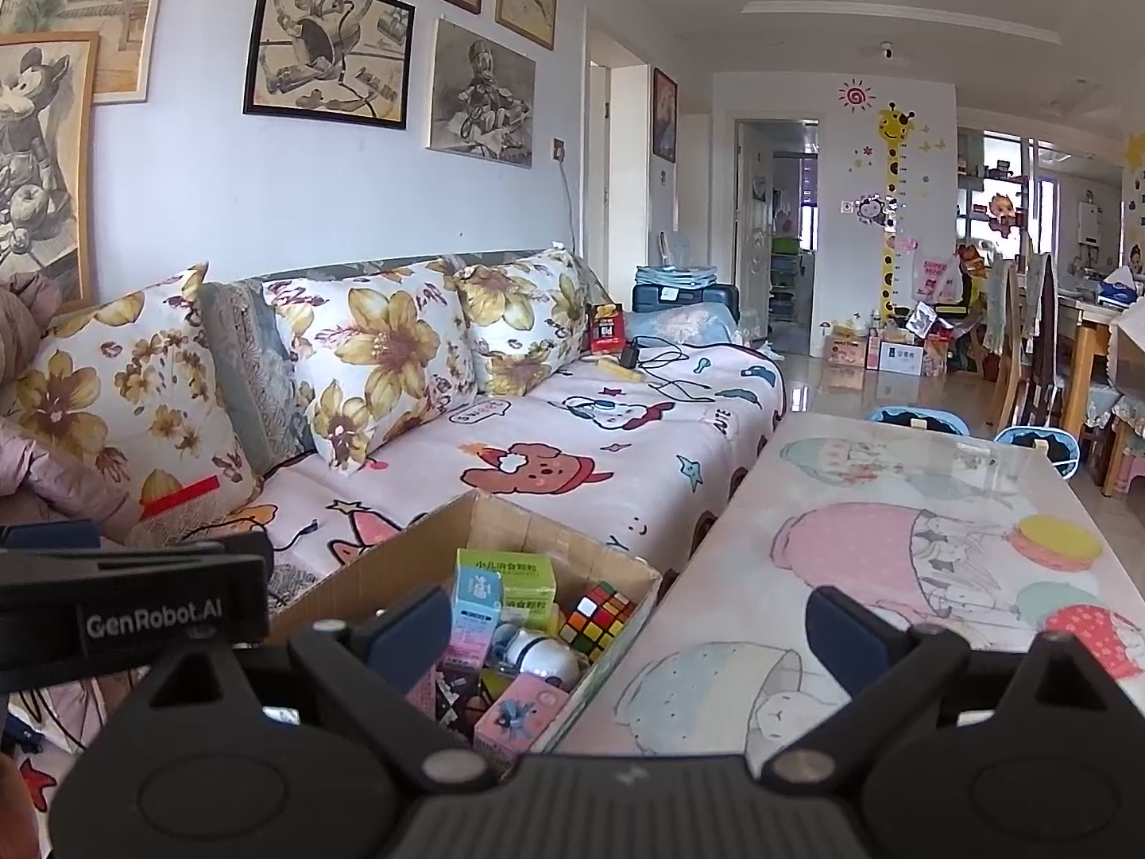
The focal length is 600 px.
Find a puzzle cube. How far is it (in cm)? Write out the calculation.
Location: (601, 612)
Edges: (576, 605), (617, 635)
Size in the image = sqrt((617 - 576)^2 + (635 - 605)^2) = 51 px
Actual size: about 4.0 cm
Distance = focal length * actual size / size in the image = 600 * 4.0 / 51 = 47.1 cm
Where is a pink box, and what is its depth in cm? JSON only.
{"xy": [530, 702], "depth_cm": 35.4}
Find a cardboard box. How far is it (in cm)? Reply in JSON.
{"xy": [415, 558], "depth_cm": 46.4}
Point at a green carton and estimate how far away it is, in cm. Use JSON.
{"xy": [525, 572], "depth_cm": 43.6}
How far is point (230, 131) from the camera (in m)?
0.804
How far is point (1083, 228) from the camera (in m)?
3.603
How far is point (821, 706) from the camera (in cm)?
38.4
